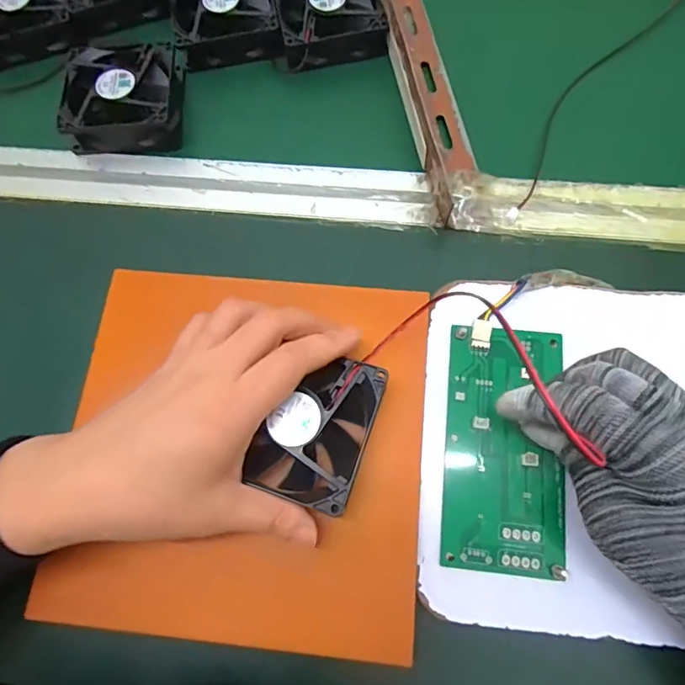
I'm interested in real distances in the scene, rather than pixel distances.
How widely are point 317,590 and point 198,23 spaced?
0.405 metres

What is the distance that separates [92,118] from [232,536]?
32.4 cm

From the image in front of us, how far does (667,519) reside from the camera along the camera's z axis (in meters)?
0.199

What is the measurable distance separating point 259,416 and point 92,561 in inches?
4.96

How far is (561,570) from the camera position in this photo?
0.828 ft

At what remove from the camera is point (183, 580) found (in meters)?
0.259

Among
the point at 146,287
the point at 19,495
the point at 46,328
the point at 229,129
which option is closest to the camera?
the point at 19,495

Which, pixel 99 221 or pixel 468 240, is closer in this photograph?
pixel 468 240

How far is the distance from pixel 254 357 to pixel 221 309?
33 mm

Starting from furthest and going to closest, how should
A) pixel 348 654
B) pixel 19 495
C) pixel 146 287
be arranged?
pixel 146 287 > pixel 348 654 > pixel 19 495

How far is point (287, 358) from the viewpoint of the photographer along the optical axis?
0.788ft

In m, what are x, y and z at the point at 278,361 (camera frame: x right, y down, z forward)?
(-0.031, 0.009, 0.238)

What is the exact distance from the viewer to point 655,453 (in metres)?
0.195

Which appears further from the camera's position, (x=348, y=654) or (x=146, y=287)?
(x=146, y=287)

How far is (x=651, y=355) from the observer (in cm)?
29.7

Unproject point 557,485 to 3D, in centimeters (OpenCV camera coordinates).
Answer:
(11.8, 7.8, 26.8)

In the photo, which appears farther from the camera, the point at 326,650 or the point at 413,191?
the point at 413,191

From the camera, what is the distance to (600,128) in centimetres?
50.7

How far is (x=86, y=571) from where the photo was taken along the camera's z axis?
259 mm

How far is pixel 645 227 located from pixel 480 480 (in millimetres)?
209

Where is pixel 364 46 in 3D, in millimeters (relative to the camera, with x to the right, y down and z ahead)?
(18, -233, 386)

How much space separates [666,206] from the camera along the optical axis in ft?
1.095
